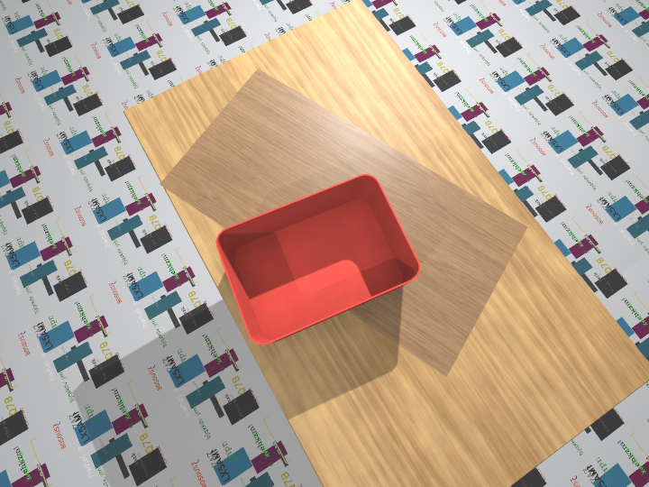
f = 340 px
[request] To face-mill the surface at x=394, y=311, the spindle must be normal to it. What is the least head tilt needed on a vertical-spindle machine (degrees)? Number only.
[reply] 0
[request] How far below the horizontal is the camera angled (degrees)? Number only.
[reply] 76
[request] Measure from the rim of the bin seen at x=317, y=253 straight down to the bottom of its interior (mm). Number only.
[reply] 94
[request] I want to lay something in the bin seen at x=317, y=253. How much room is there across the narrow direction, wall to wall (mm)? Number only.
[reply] 164
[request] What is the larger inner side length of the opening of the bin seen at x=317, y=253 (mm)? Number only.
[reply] 243
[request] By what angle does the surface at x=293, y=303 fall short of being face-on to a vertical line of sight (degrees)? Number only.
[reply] 0
